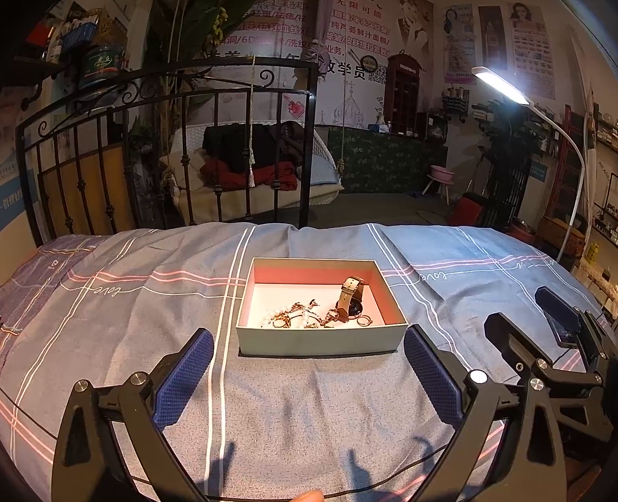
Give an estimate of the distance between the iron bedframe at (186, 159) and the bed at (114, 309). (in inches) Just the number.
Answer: 23.6
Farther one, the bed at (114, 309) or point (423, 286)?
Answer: point (423, 286)
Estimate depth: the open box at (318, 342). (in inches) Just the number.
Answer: 9.9
